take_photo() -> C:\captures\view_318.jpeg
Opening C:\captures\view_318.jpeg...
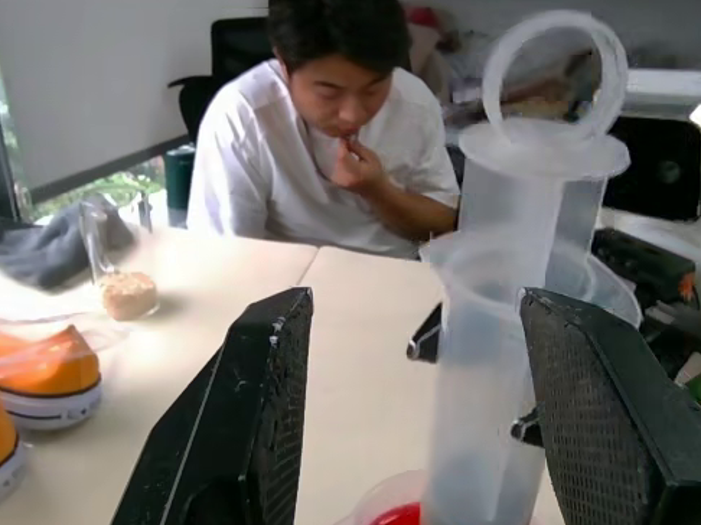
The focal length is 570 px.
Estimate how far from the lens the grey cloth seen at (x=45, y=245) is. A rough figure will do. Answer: About 24 inches
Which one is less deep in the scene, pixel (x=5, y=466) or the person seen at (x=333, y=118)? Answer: Pixel (x=5, y=466)
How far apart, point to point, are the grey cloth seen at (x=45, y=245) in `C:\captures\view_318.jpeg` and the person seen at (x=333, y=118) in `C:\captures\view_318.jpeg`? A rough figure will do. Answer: About 16 inches
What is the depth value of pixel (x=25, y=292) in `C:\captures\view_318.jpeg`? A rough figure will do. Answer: About 23 inches
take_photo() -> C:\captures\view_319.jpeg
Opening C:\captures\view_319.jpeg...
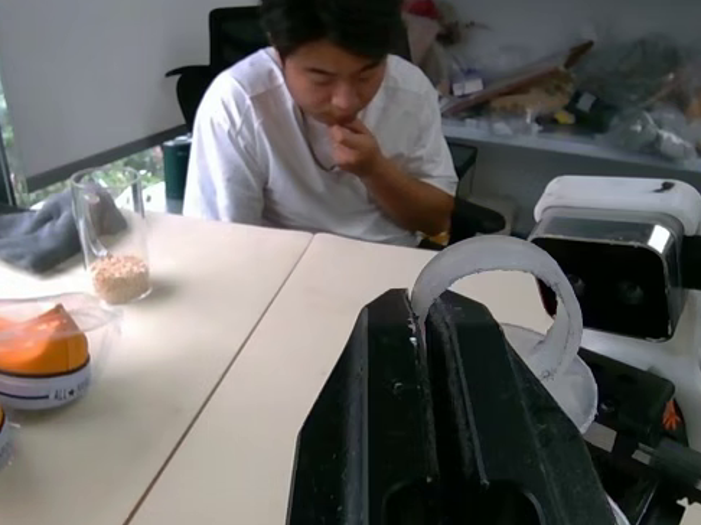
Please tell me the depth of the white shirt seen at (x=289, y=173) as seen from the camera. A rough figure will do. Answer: About 35 inches
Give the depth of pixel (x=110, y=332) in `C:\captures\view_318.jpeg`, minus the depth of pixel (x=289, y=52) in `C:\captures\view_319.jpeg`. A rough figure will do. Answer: -14 inches
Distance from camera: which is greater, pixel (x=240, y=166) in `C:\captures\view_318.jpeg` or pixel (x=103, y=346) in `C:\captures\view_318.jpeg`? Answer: Pixel (x=240, y=166) in `C:\captures\view_318.jpeg`
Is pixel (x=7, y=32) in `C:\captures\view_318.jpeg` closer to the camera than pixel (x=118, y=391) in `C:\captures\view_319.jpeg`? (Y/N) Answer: N
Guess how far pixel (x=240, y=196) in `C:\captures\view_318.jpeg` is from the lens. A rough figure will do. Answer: About 34 inches
